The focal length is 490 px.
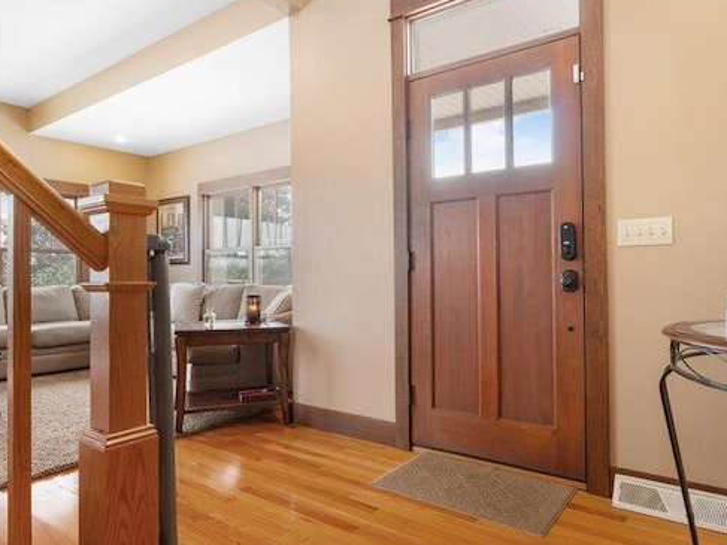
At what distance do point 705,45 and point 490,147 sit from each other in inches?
36.4

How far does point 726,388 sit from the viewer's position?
1.05m

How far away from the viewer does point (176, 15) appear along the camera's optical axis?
3.85 meters

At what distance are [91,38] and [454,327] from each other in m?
3.94

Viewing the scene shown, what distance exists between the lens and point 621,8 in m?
2.04

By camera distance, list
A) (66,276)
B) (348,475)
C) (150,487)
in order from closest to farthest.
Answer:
(150,487) → (348,475) → (66,276)

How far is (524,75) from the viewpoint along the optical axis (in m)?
2.32

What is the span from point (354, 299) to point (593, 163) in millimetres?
1457

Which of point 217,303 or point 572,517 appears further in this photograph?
point 217,303

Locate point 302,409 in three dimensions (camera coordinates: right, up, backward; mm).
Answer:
(-385, -868, -3101)

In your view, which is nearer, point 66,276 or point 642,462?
point 642,462

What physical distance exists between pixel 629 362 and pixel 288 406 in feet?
6.50

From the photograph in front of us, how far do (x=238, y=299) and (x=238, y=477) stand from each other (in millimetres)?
2782

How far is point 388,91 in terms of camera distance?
108 inches

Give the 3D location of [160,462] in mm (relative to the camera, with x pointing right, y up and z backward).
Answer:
(-670, -627, -1630)

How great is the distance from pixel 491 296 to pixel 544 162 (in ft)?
2.22

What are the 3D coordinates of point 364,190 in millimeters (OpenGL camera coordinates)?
(10, 477, -2853)

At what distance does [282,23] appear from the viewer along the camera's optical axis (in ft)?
11.0

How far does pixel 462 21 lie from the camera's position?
2585 millimetres

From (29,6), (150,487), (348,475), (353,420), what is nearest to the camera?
(150,487)

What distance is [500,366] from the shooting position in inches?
93.6

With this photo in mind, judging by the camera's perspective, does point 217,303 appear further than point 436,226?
Yes

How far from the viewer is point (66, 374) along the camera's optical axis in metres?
4.73
